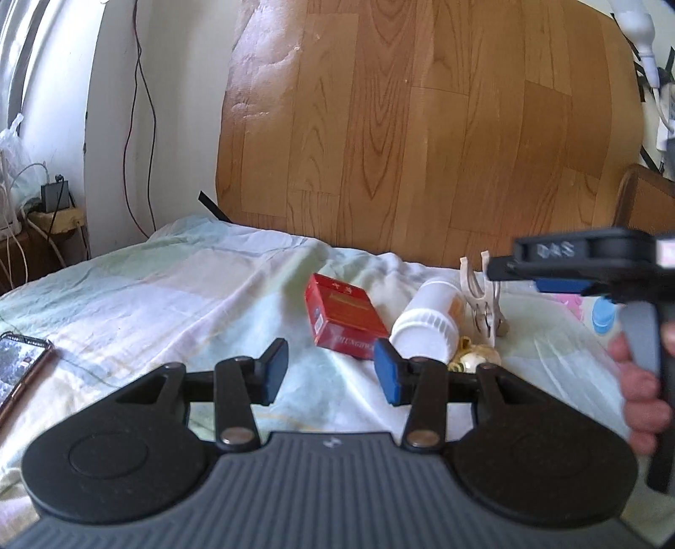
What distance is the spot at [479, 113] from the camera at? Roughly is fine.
Roughly 38 centimetres.

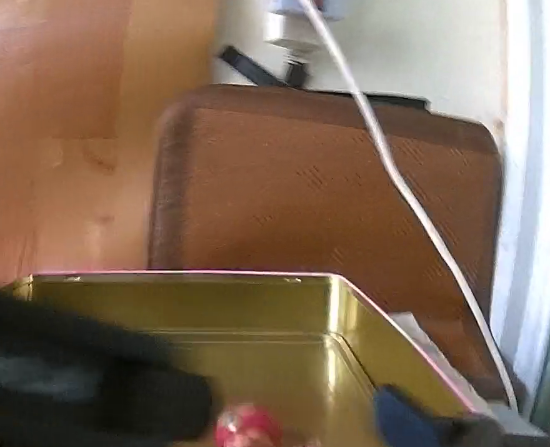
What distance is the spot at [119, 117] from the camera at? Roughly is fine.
Roughly 44 centimetres.

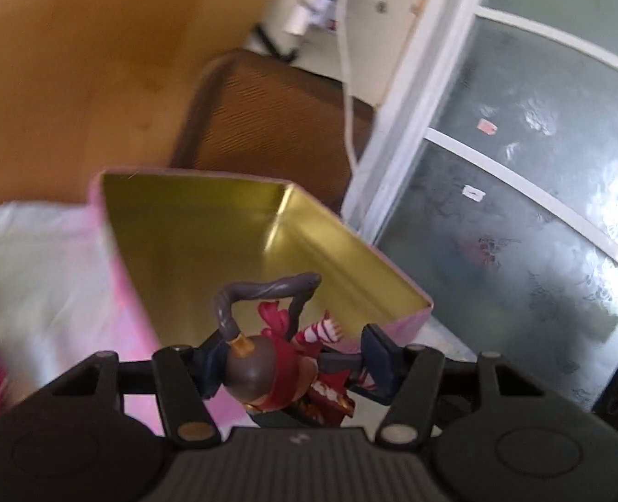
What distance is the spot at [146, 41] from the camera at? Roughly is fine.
Roughly 32 centimetres.

